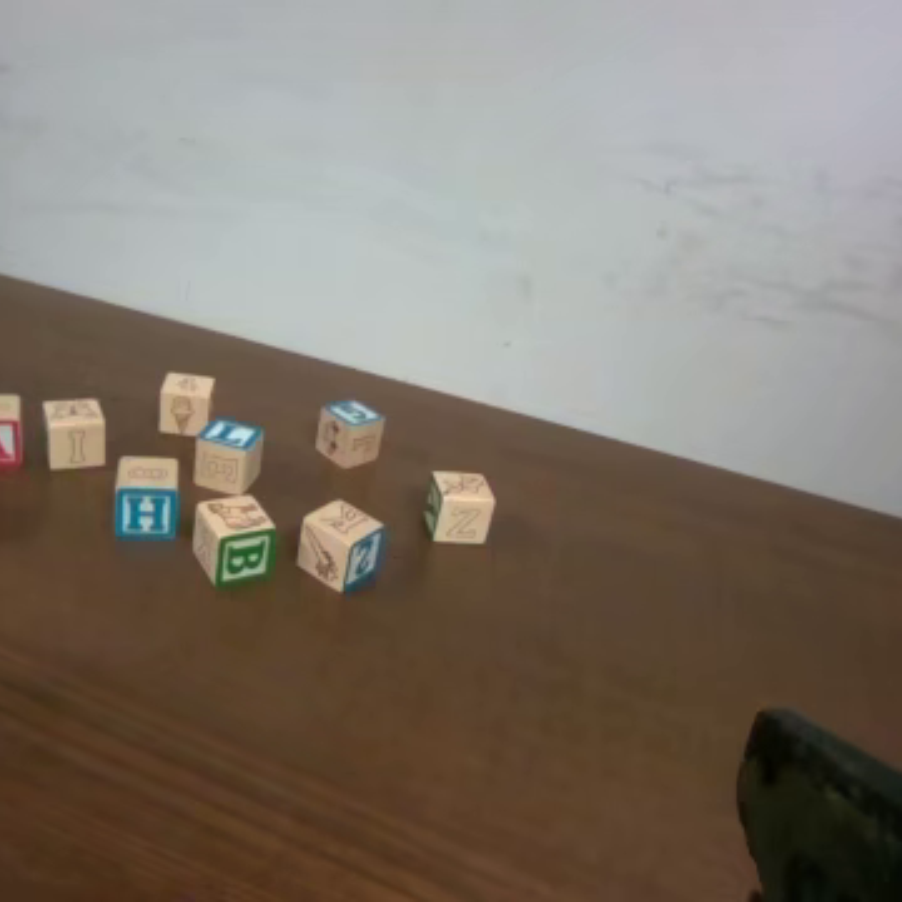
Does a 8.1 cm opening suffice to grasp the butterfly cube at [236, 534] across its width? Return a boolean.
true
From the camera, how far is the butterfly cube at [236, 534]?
I'd estimate 38.2 cm.
